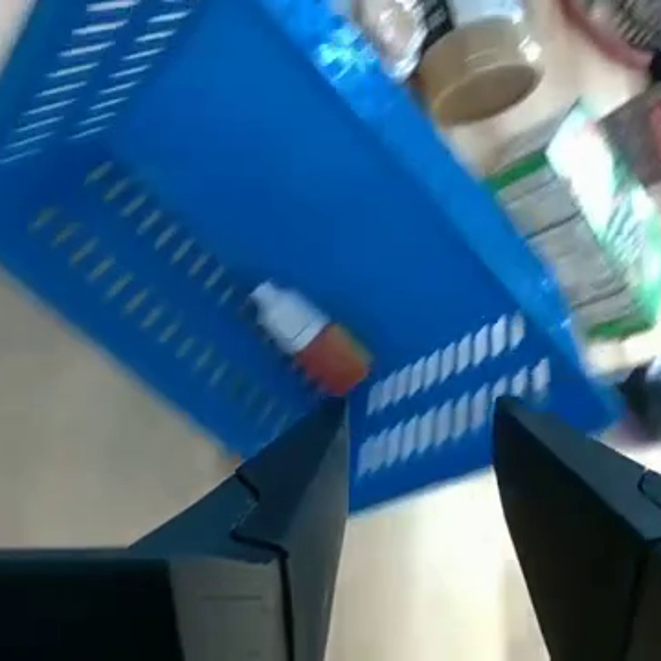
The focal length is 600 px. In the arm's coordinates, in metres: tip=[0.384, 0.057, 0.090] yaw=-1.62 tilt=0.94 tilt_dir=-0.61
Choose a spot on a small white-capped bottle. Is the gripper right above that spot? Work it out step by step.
Small white-capped bottle: pixel (307, 344)
Where the gripper would land: (213, 487)
Offset right in the picture ~ 0.023 m
Offset up in the picture ~ 0.049 m
Picture right, in the arm's axes = (cos(yaw), sin(yaw)) = (cos(-1.62), sin(-1.62)) = (-0.049, -0.999)
Picture up, in the arm's axes = (-sin(yaw), cos(yaw)) = (0.999, -0.049)
Move = offset right * picture right + offset up * picture up = 0.023 * (-0.049, -0.999) + 0.049 * (0.999, -0.049) = (0.048, -0.025) m
Goal = tip + move = (0.384, 0.057) + (0.048, -0.025) = (0.432, 0.032) m
Length of the move = sqrt(0.048**2 + (-0.025)**2) = 0.054 m
Lined up (within 0.02 m)? 0.054 >= 0.02, so no
